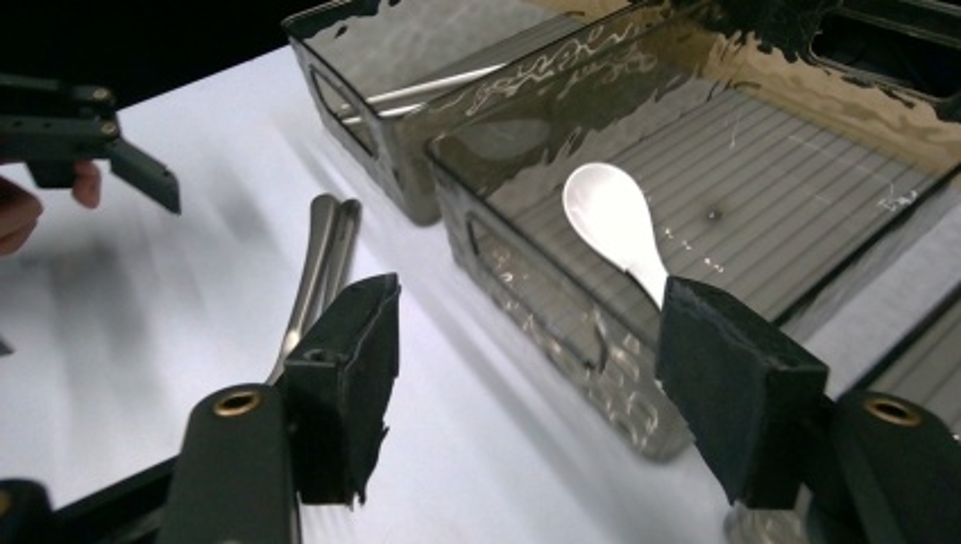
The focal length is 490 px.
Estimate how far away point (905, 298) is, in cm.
22.1
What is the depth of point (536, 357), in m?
0.23
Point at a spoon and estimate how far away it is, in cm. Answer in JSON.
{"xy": [606, 202], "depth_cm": 25.9}
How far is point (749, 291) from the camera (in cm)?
23.5
